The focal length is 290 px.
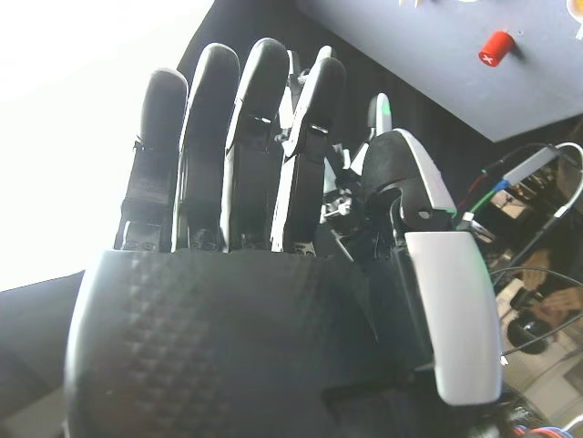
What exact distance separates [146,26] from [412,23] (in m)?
0.404

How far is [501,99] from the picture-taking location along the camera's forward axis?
489mm

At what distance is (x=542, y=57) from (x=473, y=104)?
0.779 ft

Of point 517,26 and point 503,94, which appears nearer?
point 517,26

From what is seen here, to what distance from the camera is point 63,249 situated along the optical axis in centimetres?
46.9

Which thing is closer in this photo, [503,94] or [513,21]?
[513,21]

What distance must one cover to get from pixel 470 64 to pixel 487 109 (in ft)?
0.474

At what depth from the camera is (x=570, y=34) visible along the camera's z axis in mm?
287

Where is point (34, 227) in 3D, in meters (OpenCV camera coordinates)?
(-0.385, -0.011, 0.412)

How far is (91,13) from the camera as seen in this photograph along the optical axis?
34.2 cm

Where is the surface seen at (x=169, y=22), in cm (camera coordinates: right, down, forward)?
(-18.4, -31.8, 41.8)

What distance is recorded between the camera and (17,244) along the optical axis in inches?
15.78

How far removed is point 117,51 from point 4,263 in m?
0.343

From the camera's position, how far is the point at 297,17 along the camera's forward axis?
0.609 m

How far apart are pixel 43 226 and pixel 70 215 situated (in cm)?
4.2

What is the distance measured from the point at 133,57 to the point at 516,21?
504 millimetres

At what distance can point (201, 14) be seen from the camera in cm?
44.5

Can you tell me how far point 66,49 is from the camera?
1.120 feet

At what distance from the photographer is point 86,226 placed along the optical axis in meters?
0.490

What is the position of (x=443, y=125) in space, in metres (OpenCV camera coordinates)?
(0.367, -0.268, 0.697)
